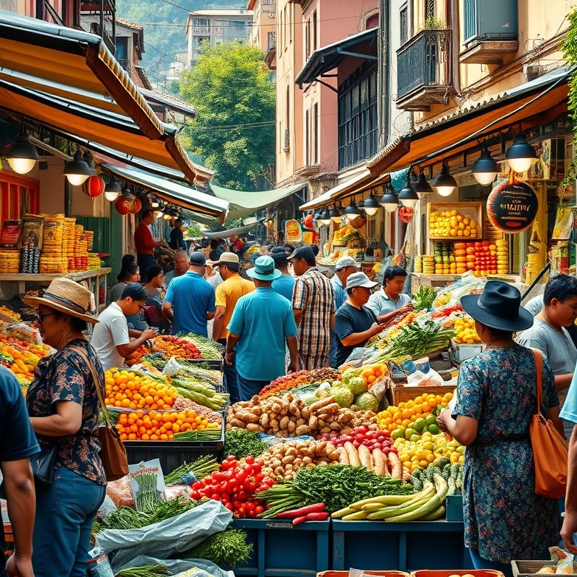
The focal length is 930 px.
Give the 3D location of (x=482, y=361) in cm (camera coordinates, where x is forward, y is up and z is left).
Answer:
(484, -38, -100)

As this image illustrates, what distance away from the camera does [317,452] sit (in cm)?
727

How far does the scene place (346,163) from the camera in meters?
33.5

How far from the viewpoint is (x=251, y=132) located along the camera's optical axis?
2282 inches

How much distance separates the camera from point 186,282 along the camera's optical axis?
43.1 ft

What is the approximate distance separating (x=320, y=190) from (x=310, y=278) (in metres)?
26.6

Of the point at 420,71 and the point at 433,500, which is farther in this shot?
the point at 420,71

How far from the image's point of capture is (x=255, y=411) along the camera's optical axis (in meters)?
8.51

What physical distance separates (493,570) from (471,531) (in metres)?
0.25

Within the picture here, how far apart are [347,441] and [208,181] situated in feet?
104

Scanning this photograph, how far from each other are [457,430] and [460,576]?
784mm

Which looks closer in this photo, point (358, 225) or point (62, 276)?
point (62, 276)

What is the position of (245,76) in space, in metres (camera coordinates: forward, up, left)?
(57.66, 13.17, 2.68)

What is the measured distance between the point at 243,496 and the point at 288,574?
0.60 meters

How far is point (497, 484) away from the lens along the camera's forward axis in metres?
4.84

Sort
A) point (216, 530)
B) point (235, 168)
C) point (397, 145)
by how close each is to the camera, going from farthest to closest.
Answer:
point (235, 168)
point (397, 145)
point (216, 530)

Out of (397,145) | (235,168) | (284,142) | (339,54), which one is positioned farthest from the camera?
(235,168)

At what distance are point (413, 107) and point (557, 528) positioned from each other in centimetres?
1432

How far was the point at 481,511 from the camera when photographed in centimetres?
491

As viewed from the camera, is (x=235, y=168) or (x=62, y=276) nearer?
(x=62, y=276)

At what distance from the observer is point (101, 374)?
4.90 m

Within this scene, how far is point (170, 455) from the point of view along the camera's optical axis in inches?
298

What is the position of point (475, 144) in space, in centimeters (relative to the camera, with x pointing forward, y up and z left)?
(1240, 192, -249)
